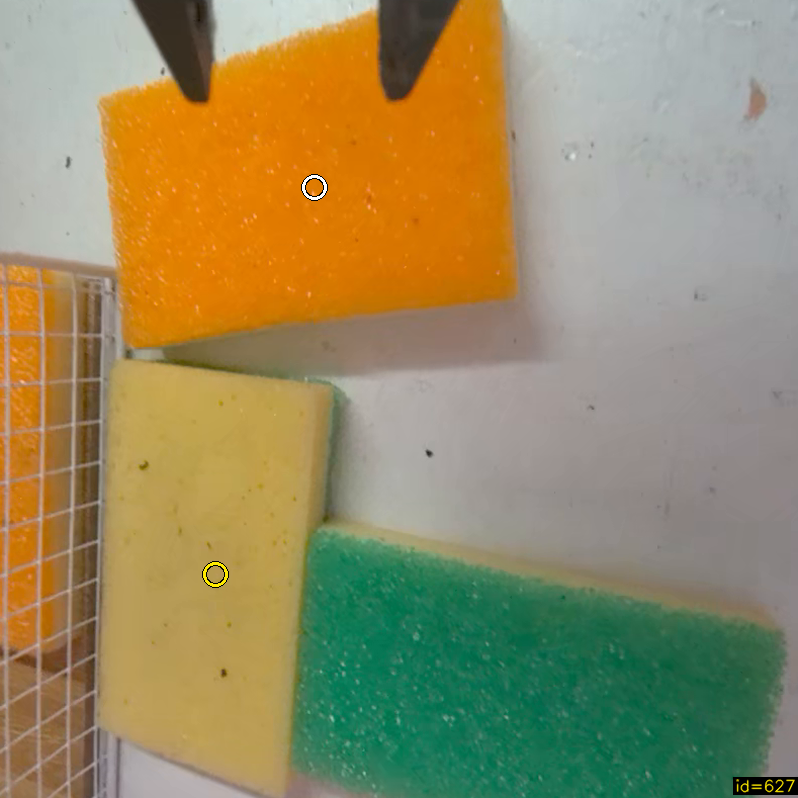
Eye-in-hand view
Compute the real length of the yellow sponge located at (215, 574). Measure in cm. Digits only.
11.5

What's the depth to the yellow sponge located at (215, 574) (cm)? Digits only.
20.3

